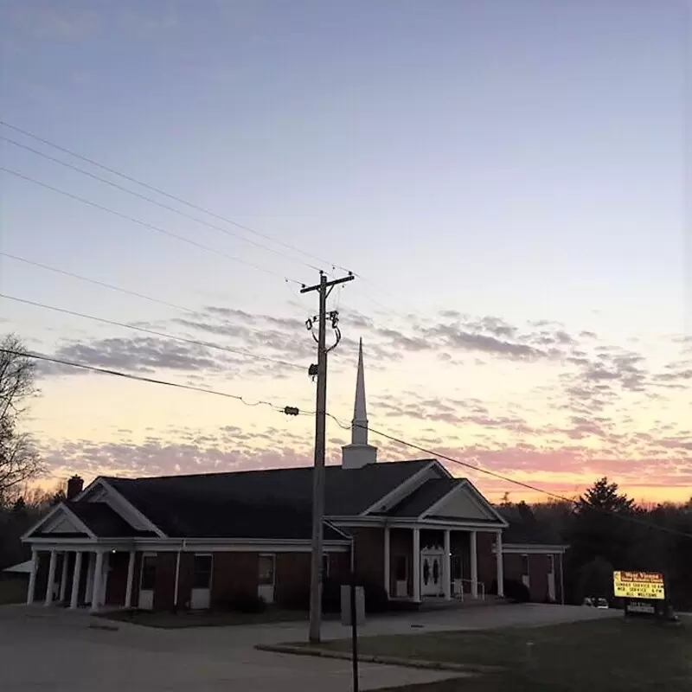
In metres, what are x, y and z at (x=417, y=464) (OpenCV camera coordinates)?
(3.82, 6.37, 43.78)

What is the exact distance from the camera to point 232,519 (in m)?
36.8

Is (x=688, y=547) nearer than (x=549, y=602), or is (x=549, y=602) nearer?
(x=549, y=602)

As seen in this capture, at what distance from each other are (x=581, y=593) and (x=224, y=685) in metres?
58.4

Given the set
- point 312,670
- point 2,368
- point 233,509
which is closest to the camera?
point 312,670

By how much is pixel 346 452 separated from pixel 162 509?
48.8 ft

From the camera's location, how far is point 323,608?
34.8 m

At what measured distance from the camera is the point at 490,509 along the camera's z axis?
4403 cm

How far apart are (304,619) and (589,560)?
47290 mm

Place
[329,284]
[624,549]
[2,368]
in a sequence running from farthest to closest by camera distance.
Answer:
1. [624,549]
2. [2,368]
3. [329,284]

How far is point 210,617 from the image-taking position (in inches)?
1249

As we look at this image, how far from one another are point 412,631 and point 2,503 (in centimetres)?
3265

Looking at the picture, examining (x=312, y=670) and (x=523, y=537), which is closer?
(x=312, y=670)

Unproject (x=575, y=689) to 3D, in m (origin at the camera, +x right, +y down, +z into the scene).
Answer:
(4.51, 6.75, 16.05)

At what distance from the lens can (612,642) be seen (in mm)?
25344

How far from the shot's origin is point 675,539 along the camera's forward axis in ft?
250

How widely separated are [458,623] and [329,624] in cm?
503

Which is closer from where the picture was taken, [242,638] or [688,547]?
[242,638]

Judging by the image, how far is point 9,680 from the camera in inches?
625

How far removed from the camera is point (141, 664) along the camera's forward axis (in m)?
18.7

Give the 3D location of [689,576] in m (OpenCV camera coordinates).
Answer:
(30.92, 20.73, 73.50)

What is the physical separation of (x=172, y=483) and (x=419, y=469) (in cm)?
1809

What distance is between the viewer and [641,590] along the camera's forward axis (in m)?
33.7
